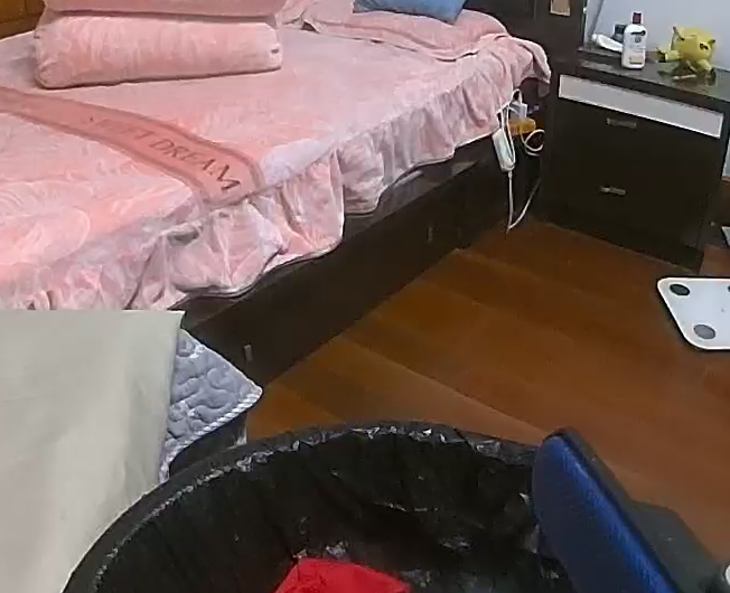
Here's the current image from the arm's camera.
(1) camera to pixel (468, 214) distance pls
[metres] No need to be exact.
Solution: about 1.7 m
(2) Which is further into the scene, pixel (115, 193) or pixel (673, 198)?
Solution: pixel (673, 198)
(3) What's the z-distance of pixel (532, 254) from the camera? [metres] No need to be exact.
Solution: about 1.8 m
(4) Along the viewing direction, how far away is pixel (221, 289)? [metres] No need to be exact.
Solution: about 1.1 m
(5) Looking at this photo, what's the depth of pixel (693, 314)? [metres] No need to be exact.
Solution: about 1.5 m
